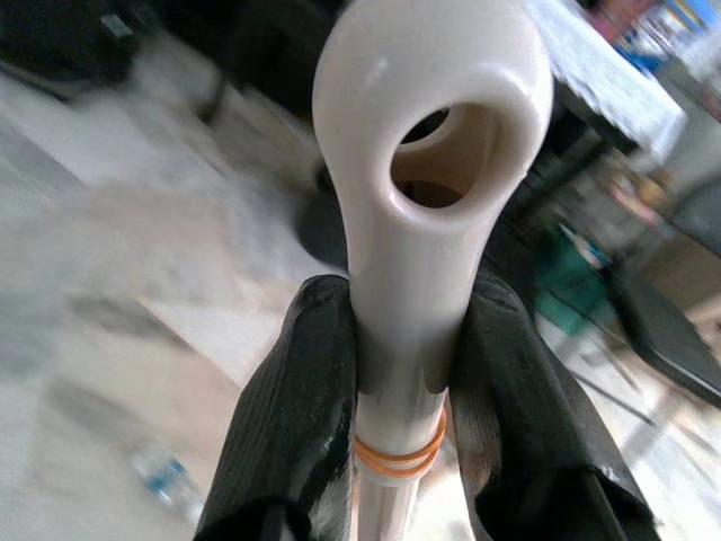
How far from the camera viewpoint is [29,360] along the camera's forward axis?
2.592 feet

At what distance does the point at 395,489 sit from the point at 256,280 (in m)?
0.999

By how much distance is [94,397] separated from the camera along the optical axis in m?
0.796

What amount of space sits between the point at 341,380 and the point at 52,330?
36.87 inches

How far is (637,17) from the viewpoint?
1.108 meters

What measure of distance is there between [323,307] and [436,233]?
0.025 meters

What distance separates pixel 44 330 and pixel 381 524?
89.4 cm

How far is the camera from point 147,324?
88.4 cm

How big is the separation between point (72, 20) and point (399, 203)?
1175 mm

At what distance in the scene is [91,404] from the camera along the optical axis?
2.593 ft

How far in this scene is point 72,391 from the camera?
791mm

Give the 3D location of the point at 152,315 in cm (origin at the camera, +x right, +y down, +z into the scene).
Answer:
(-41.3, 8.7, 89.8)

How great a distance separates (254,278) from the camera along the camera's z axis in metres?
1.078

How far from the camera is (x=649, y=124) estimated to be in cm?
118.8

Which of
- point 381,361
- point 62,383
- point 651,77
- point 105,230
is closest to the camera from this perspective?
point 381,361

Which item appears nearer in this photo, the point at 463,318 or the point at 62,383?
the point at 463,318

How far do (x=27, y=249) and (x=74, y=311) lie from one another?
0.149m

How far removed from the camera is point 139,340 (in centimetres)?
86.3

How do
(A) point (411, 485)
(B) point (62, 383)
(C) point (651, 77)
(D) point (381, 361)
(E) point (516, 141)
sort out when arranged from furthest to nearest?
1. (C) point (651, 77)
2. (B) point (62, 383)
3. (A) point (411, 485)
4. (D) point (381, 361)
5. (E) point (516, 141)

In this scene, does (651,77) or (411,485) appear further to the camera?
(651,77)

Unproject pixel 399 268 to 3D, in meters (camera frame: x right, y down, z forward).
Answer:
(0.005, 0.000, 0.068)

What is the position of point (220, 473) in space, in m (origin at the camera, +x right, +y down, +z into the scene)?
(-0.019, 0.027, 0.061)
